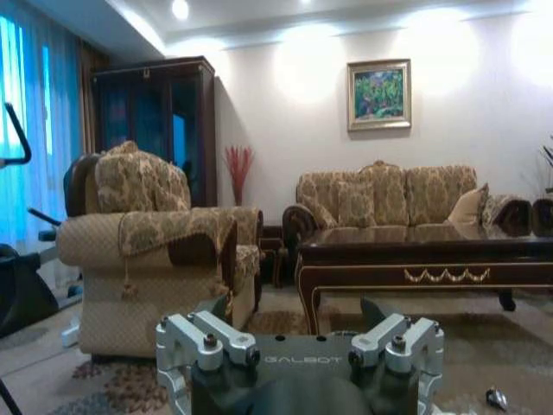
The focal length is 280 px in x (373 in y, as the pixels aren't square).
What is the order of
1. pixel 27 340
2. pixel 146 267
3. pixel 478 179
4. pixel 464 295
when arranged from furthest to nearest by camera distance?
pixel 478 179 → pixel 464 295 → pixel 27 340 → pixel 146 267

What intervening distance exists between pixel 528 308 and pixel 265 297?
2137mm

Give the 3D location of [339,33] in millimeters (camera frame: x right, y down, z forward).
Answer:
(756, -1698, 3605)

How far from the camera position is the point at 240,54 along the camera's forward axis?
377.4 cm

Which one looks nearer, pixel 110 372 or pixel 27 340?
pixel 110 372

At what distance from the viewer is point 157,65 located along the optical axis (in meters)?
3.46

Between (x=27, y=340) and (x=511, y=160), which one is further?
(x=511, y=160)

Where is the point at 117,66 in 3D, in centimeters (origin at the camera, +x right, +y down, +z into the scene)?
(-210.3, -136.8, 356.1)

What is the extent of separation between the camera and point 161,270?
5.139ft

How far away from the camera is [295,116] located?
3686mm

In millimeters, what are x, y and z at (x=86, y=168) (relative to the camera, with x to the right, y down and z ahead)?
(-1175, -179, 1668)

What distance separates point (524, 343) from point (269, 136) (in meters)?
2.95

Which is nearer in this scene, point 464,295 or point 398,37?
point 464,295

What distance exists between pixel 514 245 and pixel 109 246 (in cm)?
218.0

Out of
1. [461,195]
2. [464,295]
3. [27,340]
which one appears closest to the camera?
[27,340]

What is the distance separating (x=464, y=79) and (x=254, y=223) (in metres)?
3.00

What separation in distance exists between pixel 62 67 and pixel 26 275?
2.20 meters

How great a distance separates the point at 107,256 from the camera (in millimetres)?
1493

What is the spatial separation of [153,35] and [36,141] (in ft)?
5.48

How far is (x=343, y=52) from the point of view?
3598mm

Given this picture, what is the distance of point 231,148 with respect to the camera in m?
3.58

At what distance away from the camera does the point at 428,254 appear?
1.56 m

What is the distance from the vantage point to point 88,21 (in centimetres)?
323.3
